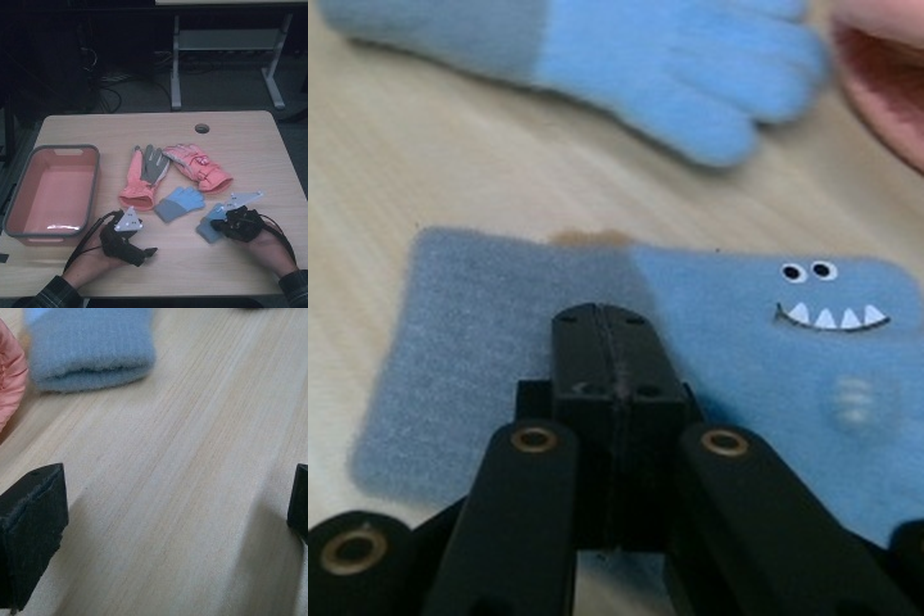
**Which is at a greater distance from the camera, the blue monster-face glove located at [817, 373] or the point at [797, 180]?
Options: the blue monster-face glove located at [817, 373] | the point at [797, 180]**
the point at [797, 180]

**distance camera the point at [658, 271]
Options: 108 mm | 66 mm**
108 mm

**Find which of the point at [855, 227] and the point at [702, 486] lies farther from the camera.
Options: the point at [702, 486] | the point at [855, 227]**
the point at [855, 227]

